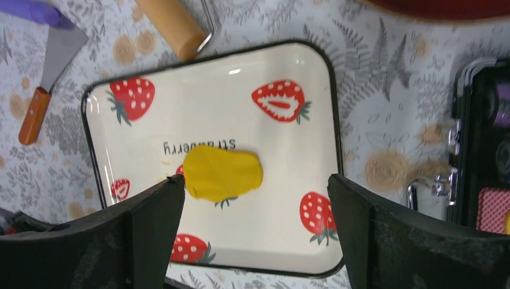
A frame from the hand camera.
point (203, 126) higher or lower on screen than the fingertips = higher
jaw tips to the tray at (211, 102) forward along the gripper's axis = 17 centimetres
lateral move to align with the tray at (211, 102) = 6 centimetres to the left
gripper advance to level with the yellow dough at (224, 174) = 10 centimetres
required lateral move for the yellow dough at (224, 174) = left
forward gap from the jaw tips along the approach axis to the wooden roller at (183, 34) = 19 centimetres
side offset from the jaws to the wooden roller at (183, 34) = 8 centimetres to the left
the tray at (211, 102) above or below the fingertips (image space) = above
